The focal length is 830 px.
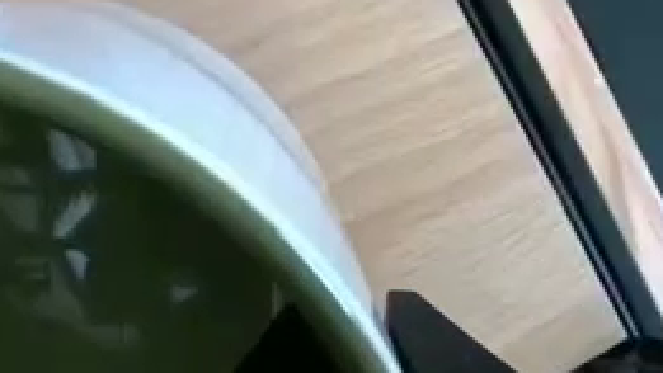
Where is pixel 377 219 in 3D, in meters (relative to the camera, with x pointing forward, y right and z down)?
(0.178, 0.009, 0.007)

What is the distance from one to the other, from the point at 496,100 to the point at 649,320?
66mm

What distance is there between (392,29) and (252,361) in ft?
0.37

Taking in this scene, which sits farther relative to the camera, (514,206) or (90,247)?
(514,206)

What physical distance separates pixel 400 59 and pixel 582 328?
0.07m

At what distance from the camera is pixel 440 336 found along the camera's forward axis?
0.305 ft

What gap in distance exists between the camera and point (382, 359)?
0.237 feet

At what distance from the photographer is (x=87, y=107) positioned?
0.204 feet

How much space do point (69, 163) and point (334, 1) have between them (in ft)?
0.25

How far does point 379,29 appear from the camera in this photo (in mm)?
182

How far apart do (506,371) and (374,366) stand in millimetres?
17

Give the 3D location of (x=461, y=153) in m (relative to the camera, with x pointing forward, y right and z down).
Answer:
(0.183, 0.028, -0.007)

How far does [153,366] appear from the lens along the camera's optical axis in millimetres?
135

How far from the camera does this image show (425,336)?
9.2 centimetres

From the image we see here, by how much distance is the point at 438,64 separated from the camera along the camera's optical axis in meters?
0.18

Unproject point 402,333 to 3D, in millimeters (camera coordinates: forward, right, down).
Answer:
(93, 8, 16)

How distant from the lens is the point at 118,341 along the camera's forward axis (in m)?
0.14

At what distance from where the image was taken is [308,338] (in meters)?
0.09

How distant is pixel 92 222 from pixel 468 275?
3.33 inches
